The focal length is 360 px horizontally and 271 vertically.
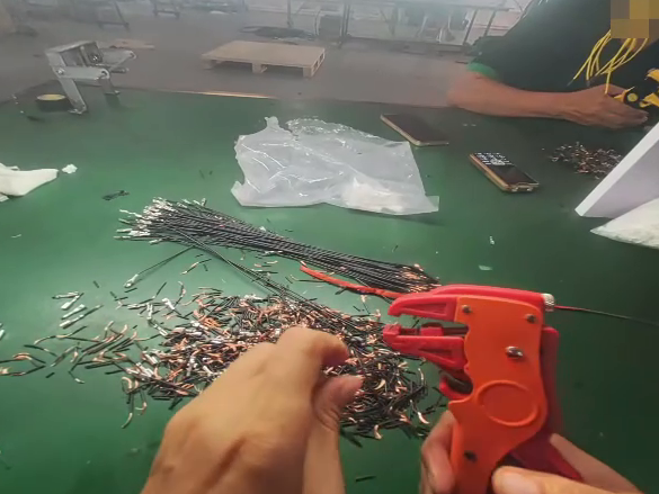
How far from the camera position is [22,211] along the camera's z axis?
403 mm

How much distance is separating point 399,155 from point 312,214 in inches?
8.62

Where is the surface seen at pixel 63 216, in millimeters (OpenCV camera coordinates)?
(-298, -47, 397)

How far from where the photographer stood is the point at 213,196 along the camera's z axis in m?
0.450

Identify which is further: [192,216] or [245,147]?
[245,147]

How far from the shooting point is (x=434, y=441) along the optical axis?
17.7cm

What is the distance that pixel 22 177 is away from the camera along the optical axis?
43.7 centimetres

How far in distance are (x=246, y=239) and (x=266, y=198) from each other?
3.25 inches

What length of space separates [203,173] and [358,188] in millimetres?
231

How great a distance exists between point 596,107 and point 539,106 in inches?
3.87

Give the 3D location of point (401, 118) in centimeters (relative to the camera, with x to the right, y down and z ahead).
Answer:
(15.5, -37.2, 73.8)

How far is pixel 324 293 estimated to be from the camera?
13.20 inches

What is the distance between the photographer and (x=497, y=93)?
0.710 metres

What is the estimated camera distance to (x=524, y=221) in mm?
449

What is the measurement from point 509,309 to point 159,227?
35.5 cm

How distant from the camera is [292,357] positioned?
0.132 m

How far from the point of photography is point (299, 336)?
0.141m

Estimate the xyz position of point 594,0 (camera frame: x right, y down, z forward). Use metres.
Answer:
(0.437, -0.541, 0.536)

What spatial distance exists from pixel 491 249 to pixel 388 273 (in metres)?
0.140
